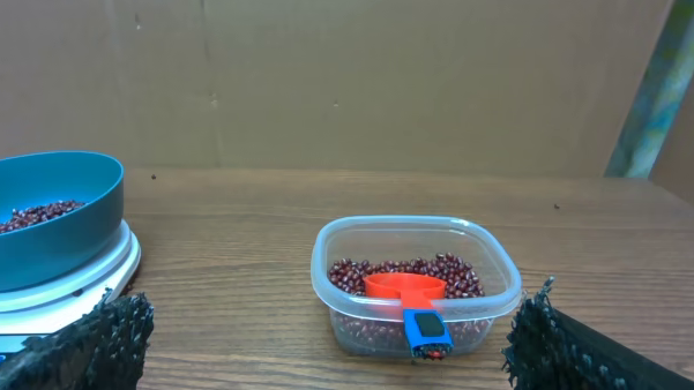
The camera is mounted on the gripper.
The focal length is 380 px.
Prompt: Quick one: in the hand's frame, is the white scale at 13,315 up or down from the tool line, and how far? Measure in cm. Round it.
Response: 15 centimetres down

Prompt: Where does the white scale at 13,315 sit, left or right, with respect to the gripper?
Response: Left

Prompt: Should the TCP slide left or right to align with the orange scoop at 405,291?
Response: Right

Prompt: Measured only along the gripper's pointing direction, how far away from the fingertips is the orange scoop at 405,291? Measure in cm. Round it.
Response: ~14 centimetres

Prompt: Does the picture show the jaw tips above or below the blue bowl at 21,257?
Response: Below

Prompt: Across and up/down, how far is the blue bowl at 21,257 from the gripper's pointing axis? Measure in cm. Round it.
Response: 24 centimetres left, 10 centimetres down

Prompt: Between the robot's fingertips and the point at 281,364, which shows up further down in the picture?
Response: The point at 281,364

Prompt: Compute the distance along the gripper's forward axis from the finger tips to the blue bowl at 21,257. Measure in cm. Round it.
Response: ~16 centimetres

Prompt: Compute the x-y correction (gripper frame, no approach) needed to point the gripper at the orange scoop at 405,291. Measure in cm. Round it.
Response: 5 centimetres right, 12 centimetres down

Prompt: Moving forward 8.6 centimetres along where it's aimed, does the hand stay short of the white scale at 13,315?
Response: Yes

